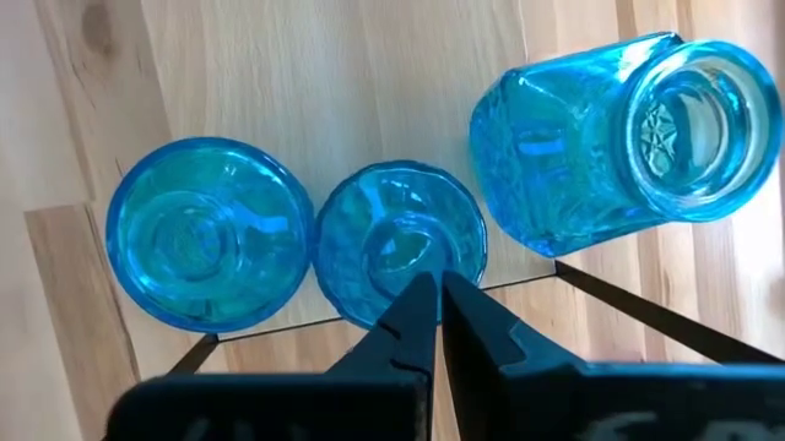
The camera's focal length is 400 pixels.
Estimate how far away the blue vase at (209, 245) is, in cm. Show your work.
Actual span ≈ 6.5 cm
Endpoints: (209, 137), (209, 331)
Apparent span = 331 − 137 = 194 px
Depth = focal length × actual span / apparent span = 400 × 6.5 / 194 = 13.4 cm
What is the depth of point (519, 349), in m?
0.064
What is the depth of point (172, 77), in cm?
20.5
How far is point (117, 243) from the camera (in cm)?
12.3
